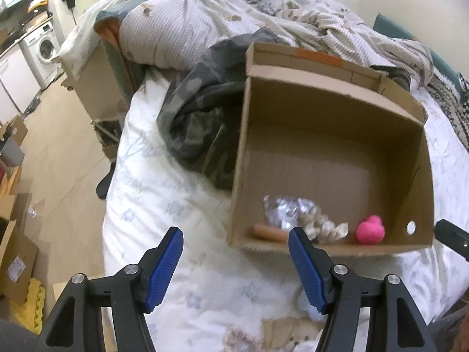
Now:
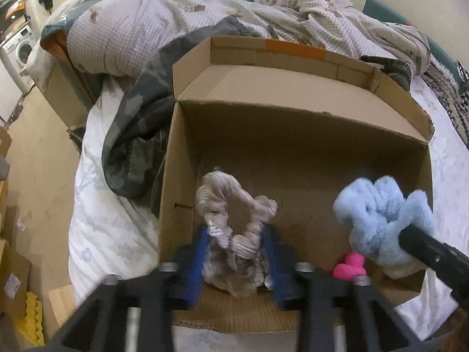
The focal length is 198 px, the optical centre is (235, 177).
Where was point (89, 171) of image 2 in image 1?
[136, 143]
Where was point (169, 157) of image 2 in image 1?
[246, 111]
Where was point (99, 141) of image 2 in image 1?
[146, 118]
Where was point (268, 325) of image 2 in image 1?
hidden
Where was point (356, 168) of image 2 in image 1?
[368, 149]
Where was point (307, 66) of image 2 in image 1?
[328, 71]
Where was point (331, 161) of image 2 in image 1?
[349, 143]
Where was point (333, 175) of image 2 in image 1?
[351, 153]
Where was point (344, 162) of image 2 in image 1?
[359, 145]
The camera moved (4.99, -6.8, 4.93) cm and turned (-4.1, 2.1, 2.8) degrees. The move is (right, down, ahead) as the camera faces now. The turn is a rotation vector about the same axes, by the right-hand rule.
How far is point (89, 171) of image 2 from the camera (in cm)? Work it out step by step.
Match in image 1: (136, 143)
Lens distortion: too large to triangulate
Depth by eye ≈ 27.1 cm
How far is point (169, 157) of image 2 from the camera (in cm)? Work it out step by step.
Match in image 1: (246, 111)
Lens distortion: small
Without the rotation = (246, 111) rotated by (4.1, -2.1, -2.8) degrees = (235, 95)
Disparity in x = 235 − 169 = 66 px
Pixels from centre = 235 − 235 = 0 px
Depth = (focal length × move right − pixels from centre × move ahead) ÷ disparity = (198 × 4.99 − 0 × 4.93) ÷ 66 = (988.02 − 0) ÷ 66 = 988.02 ÷ 66 = 15.0 cm
